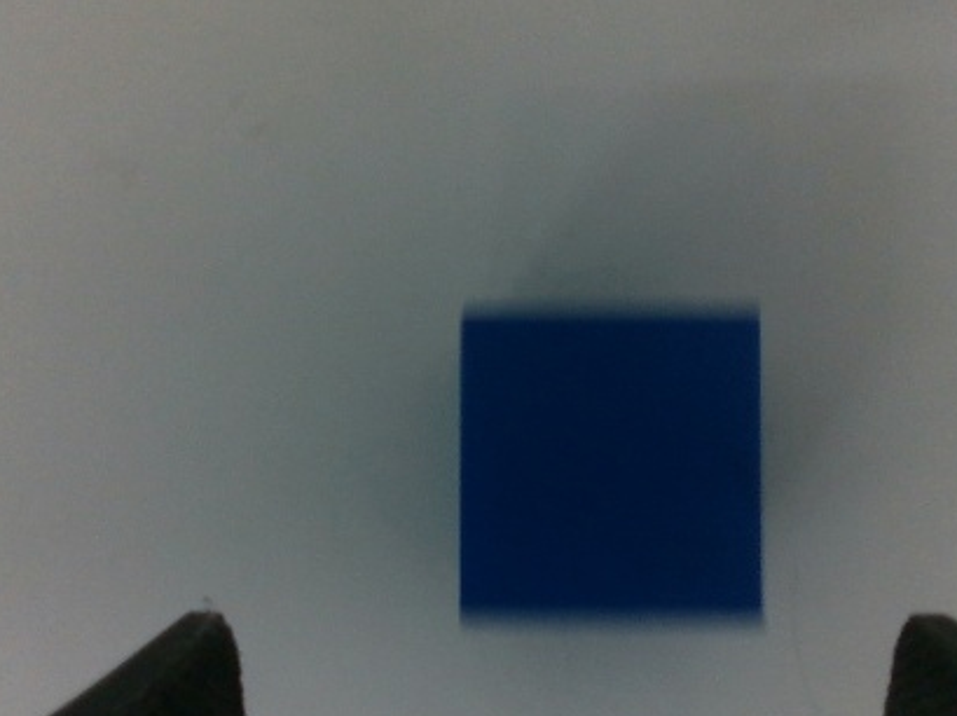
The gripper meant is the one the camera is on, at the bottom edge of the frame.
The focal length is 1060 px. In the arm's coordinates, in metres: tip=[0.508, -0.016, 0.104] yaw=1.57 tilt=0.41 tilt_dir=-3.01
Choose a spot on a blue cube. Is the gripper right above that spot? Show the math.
Blue cube: at (609, 466)
Spot straight below the gripper: (563, 626)
Error right in the image ≈ 0.007 m
Error up in the image ≈ 0.026 m
Image right, in the arm's axes = (cos(yaw), sin(yaw)) = (cos(1.57), sin(1.57)) = (0.001, 1.000)
Image up, in the arm's axes = (-sin(yaw), cos(yaw)) = (-1.000, 0.001)
Move = error right · image right + error up · image up = 0.007 · (0.001, 1.000) + 0.026 · (-1.000, 0.001) = (-0.026, 0.007) m
New position = tip + move = (0.508, -0.016) + (-0.026, 0.007) = (0.482, -0.009) m
Distance to move = √((-0.026)² + 0.007²) = 0.027 m
Lined up (within 0.02 m)? 0.027 ≥ 0.02, so no
